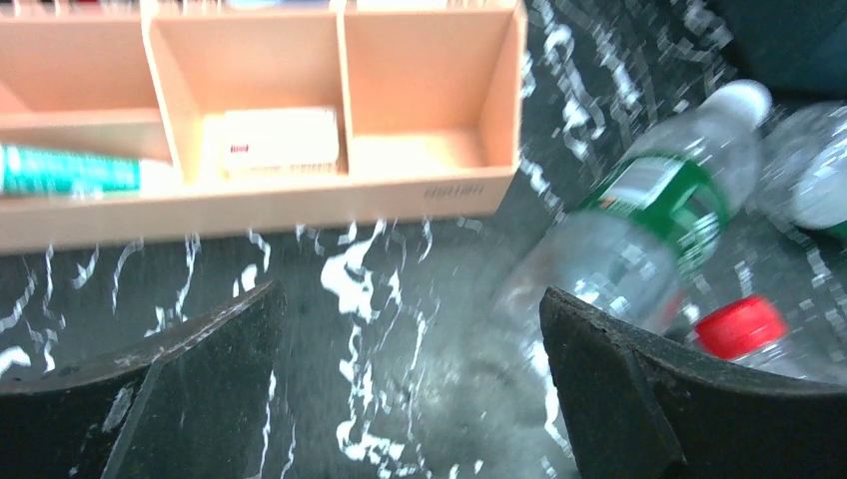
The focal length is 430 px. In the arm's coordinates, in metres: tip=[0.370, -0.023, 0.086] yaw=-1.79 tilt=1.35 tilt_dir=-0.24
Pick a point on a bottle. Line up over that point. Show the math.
Bottle: pixel (801, 199)
Going straight down, the gripper lands at: (399, 347)
Error right in the picture ≈ 0.220 m
Error up in the picture ≈ 0.081 m
Picture right, in the arm's axes = (cos(yaw), sin(yaw)) = (cos(-1.79), sin(-1.79)) = (-0.217, -0.976)
Picture up, in the arm's axes = (-sin(yaw), cos(yaw)) = (0.976, -0.217)
Move = error right × picture right + error up × picture up = 0.220 × (-0.217, -0.976) + 0.081 × (0.976, -0.217) = (0.031, -0.232) m
New position = tip + move = (0.370, -0.023) + (0.031, -0.232) = (0.401, -0.255) m
Length of the move = √(0.031² + (-0.232)²) = 0.234 m
Lined up before the move (within 0.02 m)? 0.234 ≥ 0.02, so no
